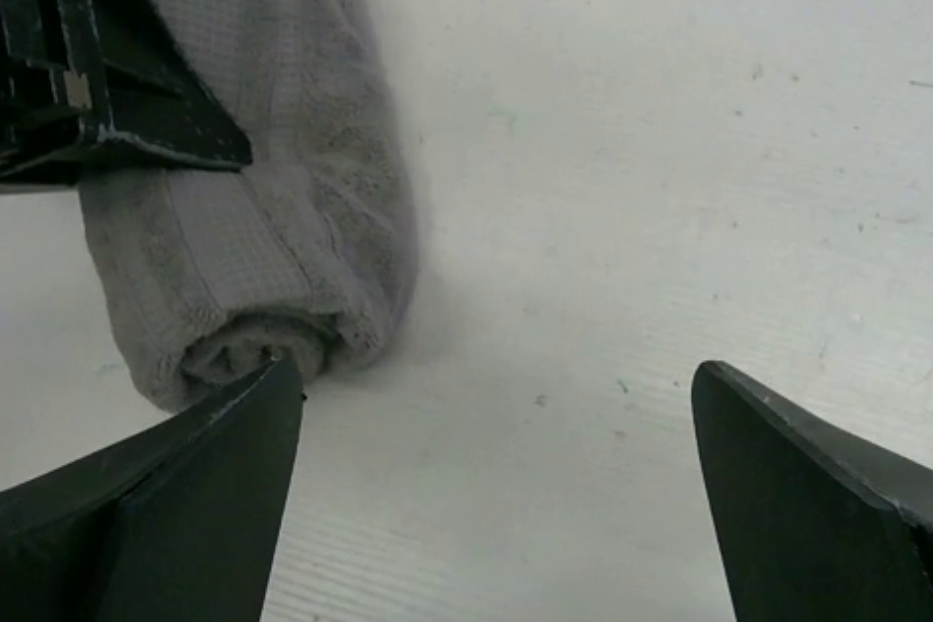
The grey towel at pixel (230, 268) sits 11.8 cm from the gripper's fingertips.
